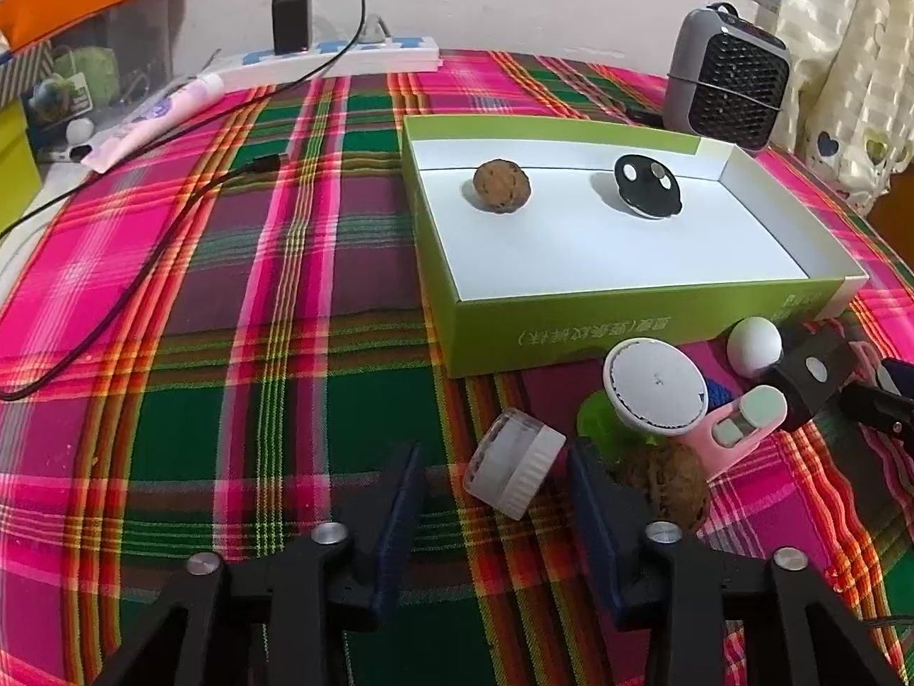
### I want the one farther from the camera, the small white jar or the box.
box

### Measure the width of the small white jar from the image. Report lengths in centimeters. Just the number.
1.9

